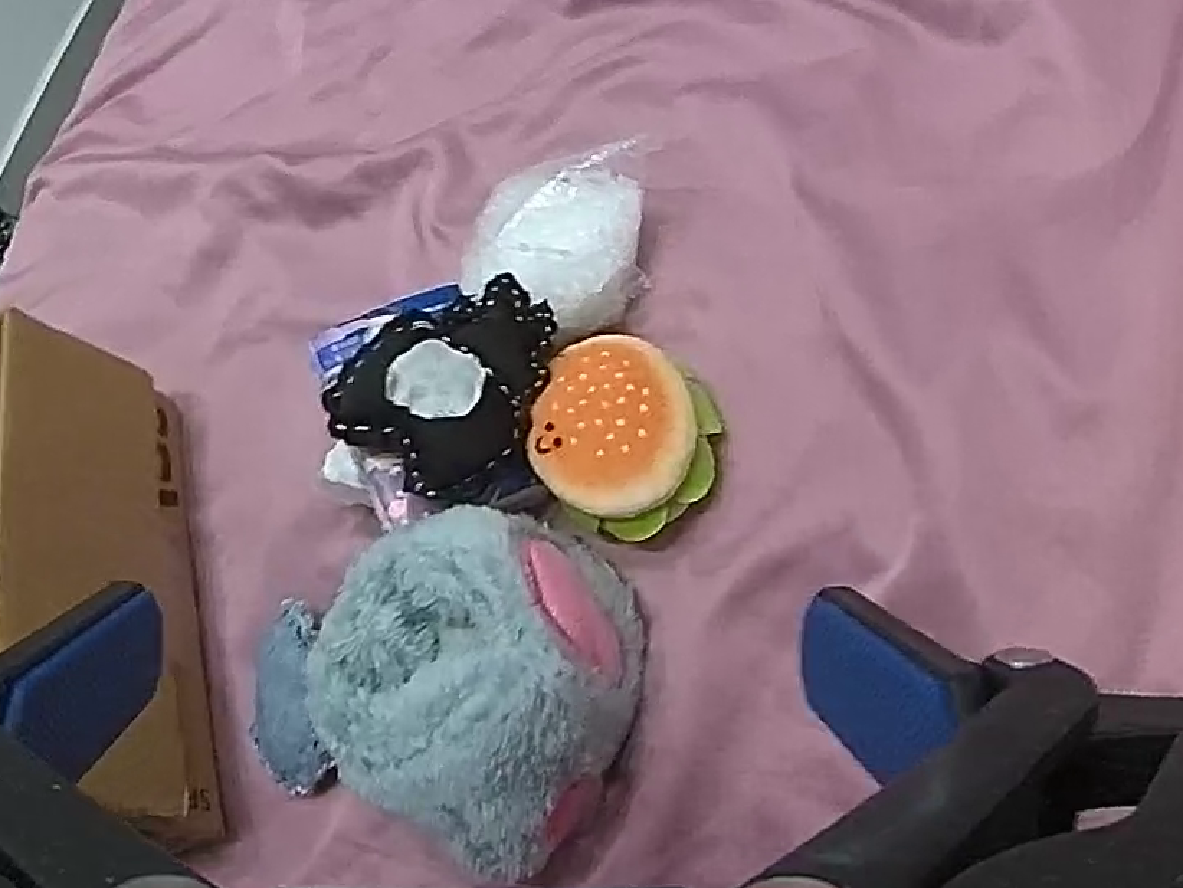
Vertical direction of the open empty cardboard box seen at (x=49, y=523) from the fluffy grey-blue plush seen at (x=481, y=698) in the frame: up
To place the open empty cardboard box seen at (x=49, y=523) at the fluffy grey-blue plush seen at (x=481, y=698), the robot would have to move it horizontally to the right in the image.
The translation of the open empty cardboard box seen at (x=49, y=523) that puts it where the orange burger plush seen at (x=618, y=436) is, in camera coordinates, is 18 centimeters to the right, 4 centimeters up and 5 centimeters back.
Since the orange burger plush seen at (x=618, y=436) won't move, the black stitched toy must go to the right in the image to meet it.
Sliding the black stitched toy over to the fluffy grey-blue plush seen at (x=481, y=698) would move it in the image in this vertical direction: down.
